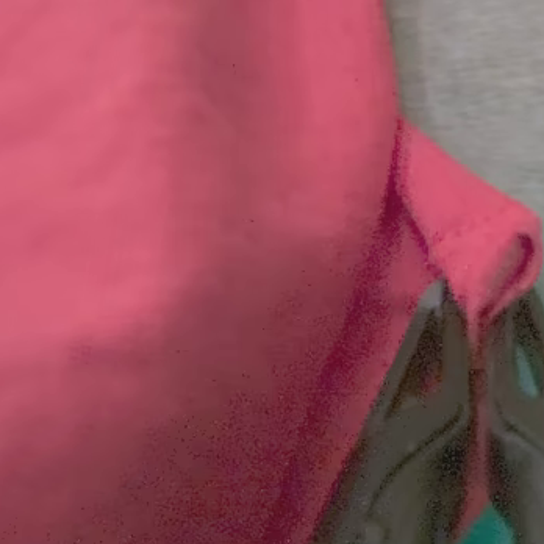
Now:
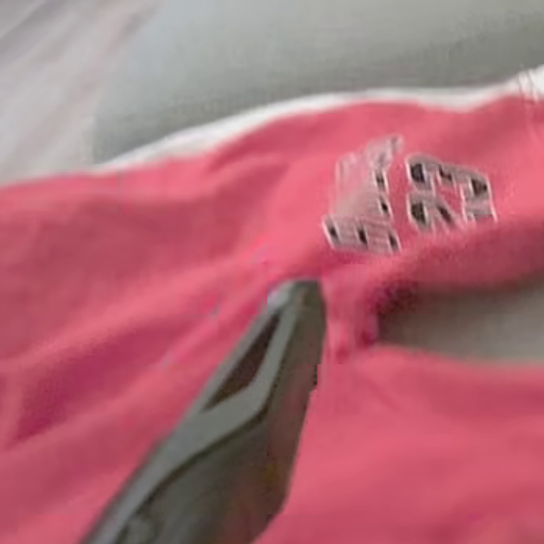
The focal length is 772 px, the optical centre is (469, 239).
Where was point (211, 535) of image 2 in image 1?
on the gripper
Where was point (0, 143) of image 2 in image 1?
out of view
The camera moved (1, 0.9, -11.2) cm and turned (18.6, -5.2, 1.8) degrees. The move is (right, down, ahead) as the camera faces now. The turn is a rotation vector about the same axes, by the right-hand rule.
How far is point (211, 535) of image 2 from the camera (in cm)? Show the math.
Match in image 1: it moves with the camera, so can't triangulate
Depth ≈ 7.3 cm
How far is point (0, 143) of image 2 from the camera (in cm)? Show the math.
Match in image 1: out of view, so can't triangulate
Depth ≈ 144.8 cm
